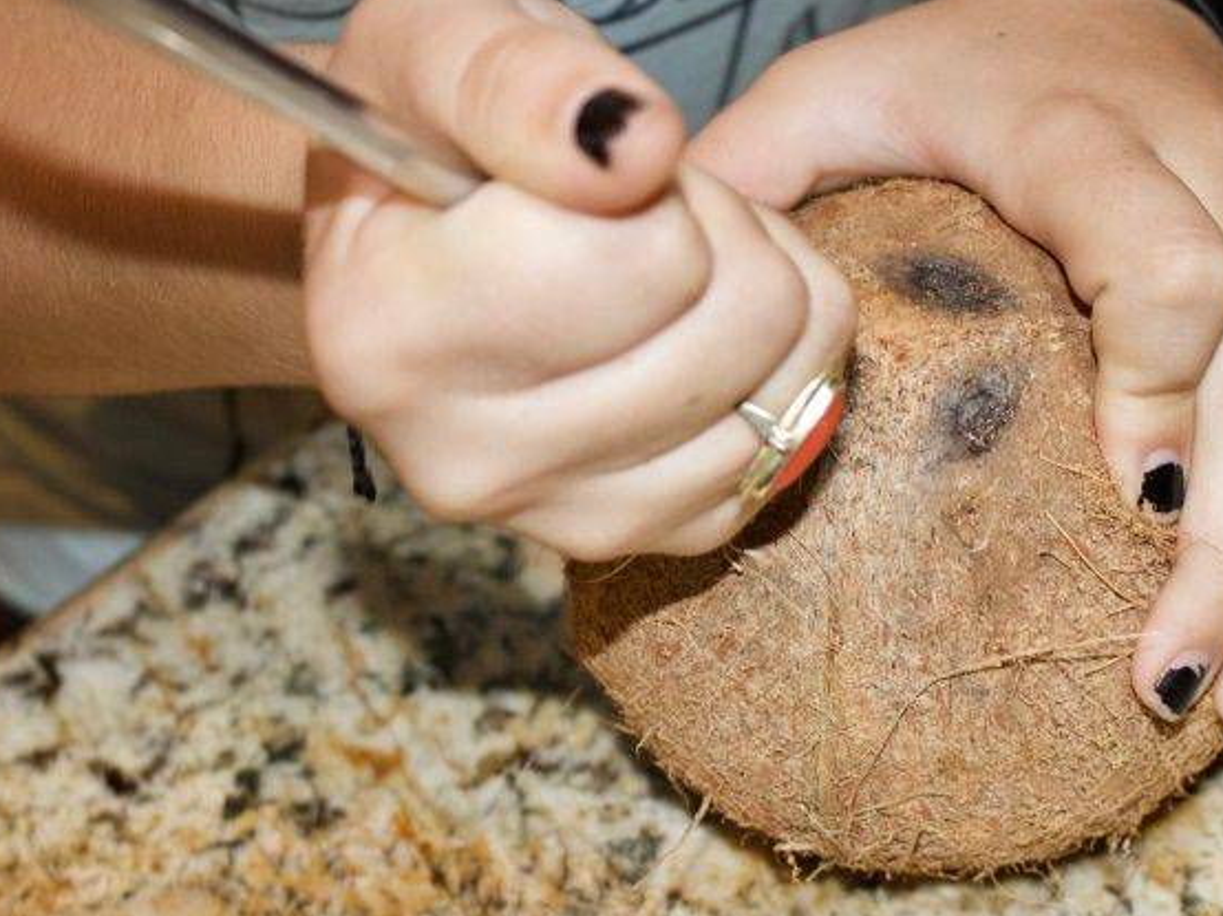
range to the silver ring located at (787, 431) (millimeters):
433
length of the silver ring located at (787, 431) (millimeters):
24
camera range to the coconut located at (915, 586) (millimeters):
485
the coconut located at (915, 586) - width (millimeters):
114
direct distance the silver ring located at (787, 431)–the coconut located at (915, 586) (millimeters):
62
